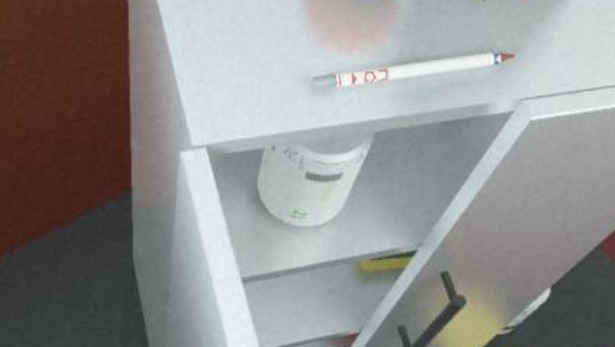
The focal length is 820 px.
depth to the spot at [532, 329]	1135 millimetres
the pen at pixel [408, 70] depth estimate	483 millimetres
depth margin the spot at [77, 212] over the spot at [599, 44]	1028 millimetres
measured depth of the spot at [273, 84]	470 millimetres
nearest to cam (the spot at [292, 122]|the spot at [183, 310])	the spot at [292, 122]
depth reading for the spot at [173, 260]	549 millimetres
